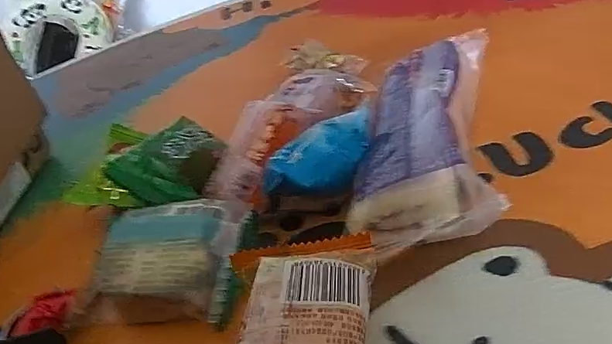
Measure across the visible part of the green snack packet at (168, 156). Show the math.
True span ≈ 4.4 cm
Edge pixels: (138, 198), (194, 121)
Apparent span = √((194 − 138)² + (198 − 121)²) = 95 px
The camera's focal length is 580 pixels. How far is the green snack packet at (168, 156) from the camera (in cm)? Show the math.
Distance from the camera = focal length × true span / apparent span = 580 × 4.4 / 95 = 26.9 cm
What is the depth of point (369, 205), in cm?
20.1
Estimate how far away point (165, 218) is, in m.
0.23
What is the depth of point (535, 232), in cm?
19.6
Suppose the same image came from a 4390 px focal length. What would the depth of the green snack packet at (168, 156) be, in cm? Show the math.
Distance from the camera = focal length × true span / apparent span = 4390 × 4.4 / 95 = 203.3 cm
